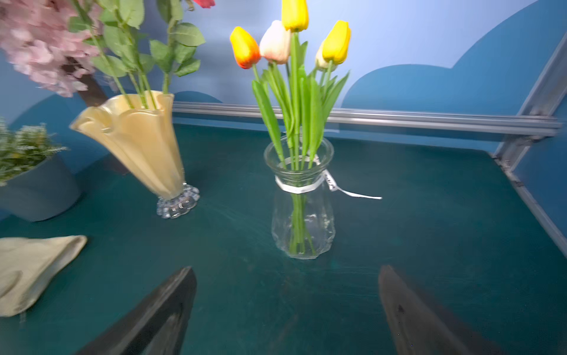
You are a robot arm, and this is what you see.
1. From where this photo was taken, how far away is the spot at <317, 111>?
9.5 inches
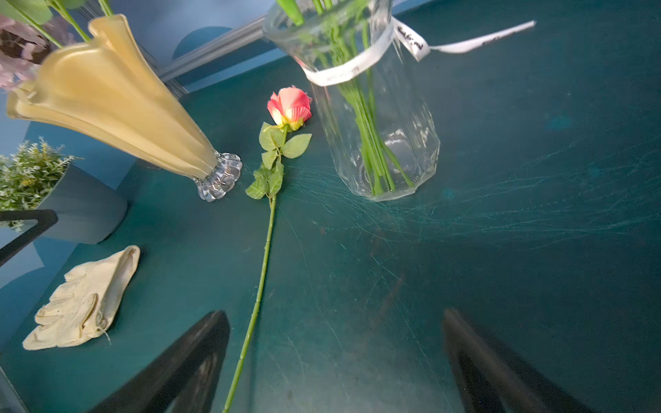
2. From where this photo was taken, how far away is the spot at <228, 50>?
21.7 inches
